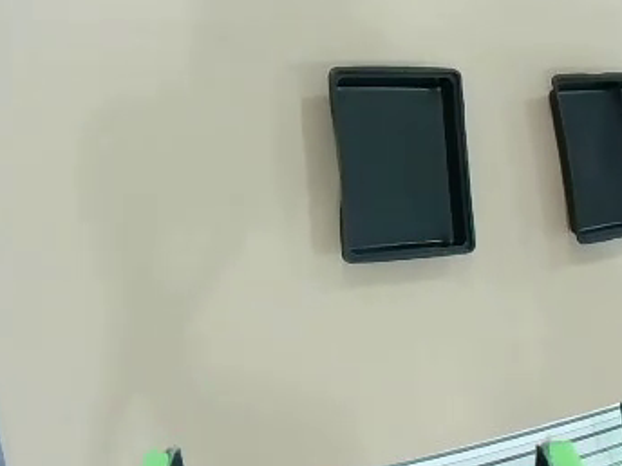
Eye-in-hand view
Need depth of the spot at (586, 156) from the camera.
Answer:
Approximately 70.7cm
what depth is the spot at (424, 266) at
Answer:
Approximately 65.8cm
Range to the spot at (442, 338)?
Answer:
Approximately 66.0cm
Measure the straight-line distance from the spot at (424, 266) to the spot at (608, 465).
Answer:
Approximately 49.0cm
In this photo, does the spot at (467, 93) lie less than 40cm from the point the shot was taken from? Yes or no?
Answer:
No
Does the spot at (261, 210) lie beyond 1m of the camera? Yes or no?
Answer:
No
